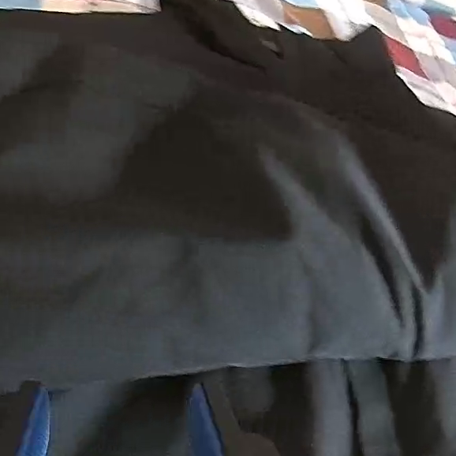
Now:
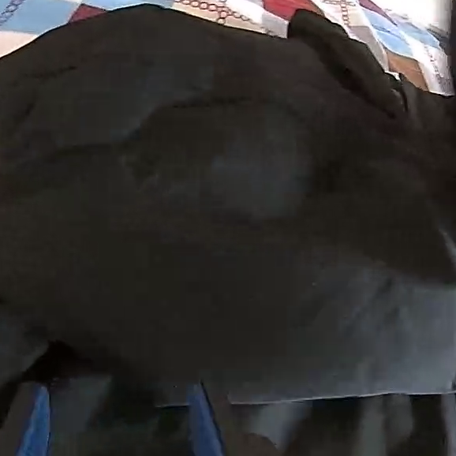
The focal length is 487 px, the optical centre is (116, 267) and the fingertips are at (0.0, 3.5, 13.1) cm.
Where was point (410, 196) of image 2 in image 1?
[247, 152]
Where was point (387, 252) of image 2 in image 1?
[191, 215]
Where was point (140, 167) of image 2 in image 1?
out of view
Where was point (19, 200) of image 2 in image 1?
out of view
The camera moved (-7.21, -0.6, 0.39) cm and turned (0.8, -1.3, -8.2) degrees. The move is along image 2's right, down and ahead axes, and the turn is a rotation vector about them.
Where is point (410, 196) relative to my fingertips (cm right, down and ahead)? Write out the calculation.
Match in image 1: (247, 152)
Lens distortion: too large to triangulate
Depth ≈ 19.6 cm
Right of the camera ≈ 13.8 cm
Down from the camera ≈ -3.3 cm
Offset = (right, down, depth) - fingertips = (13.8, -3.3, 19.6) - (0.0, 3.5, 13.1) = (13.8, -6.8, 6.5) cm
Between the fingers? no
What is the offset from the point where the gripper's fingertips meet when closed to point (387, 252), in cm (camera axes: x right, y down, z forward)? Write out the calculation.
Match in image 1: (191, 215)
Lens distortion: too large to triangulate
Depth ≈ 16.8 cm
Right of the camera ≈ 10.6 cm
Down from the camera ≈ -0.6 cm
Offset = (right, down, depth) - fingertips = (10.6, -0.6, 16.8) - (0.0, 3.5, 13.1) = (10.6, -4.1, 3.7) cm
Between the fingers? no
